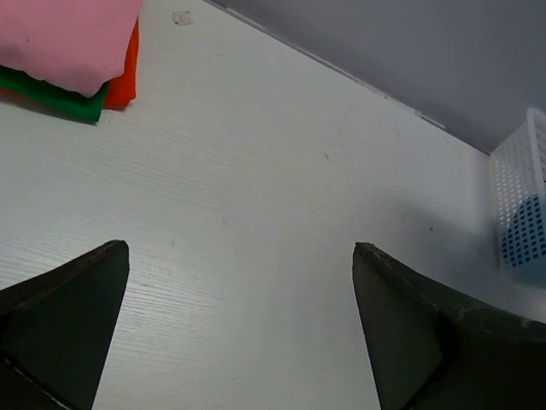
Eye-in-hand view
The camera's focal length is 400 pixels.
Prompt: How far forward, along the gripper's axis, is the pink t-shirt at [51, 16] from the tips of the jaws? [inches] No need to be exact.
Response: 11 in.

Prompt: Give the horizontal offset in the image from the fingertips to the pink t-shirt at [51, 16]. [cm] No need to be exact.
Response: 18 cm left.

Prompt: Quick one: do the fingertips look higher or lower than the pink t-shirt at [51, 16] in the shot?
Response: Lower.

